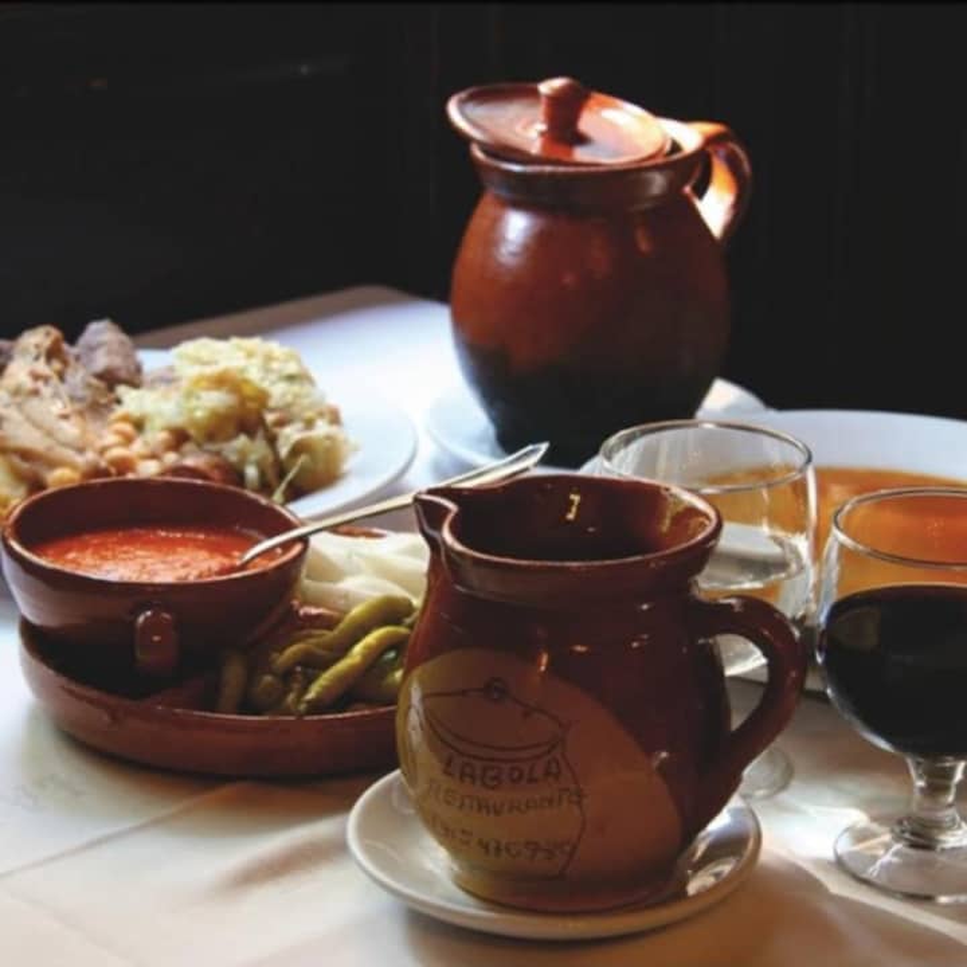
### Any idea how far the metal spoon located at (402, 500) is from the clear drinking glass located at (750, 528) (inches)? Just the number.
5.2

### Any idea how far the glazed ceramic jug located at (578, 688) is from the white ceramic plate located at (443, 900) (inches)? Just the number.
3.6

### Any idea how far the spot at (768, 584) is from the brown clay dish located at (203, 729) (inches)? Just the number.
8.7

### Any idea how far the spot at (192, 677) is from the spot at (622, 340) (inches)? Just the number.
13.8

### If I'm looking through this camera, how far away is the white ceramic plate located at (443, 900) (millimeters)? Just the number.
1125

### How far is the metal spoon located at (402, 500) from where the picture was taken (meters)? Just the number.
1.249

